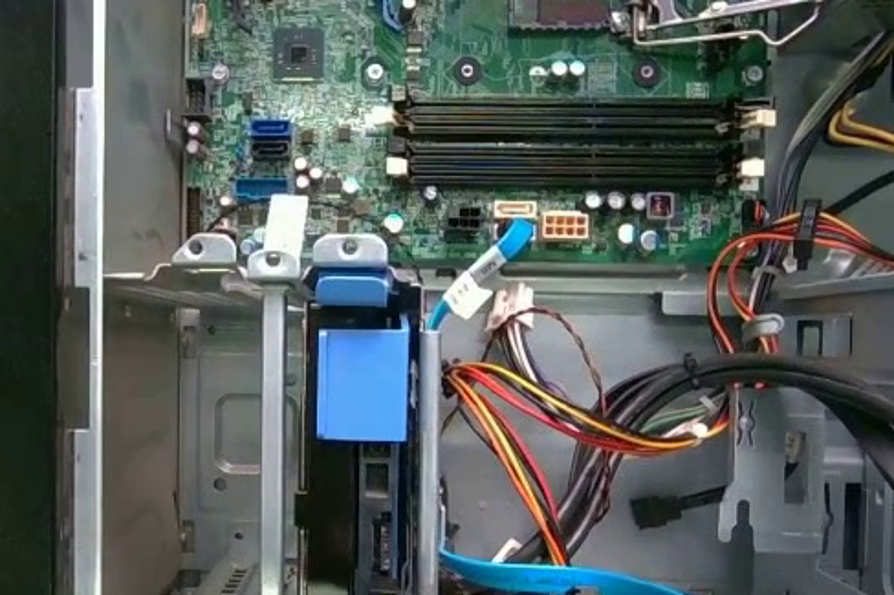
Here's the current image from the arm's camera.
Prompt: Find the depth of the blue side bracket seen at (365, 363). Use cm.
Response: The depth is 16.9 centimeters.

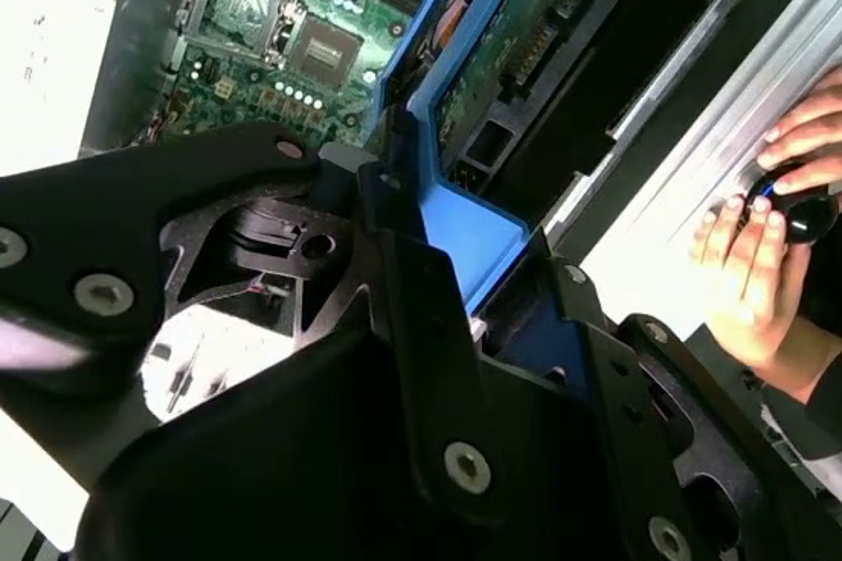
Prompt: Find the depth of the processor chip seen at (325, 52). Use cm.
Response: The depth is 41.6 centimeters.

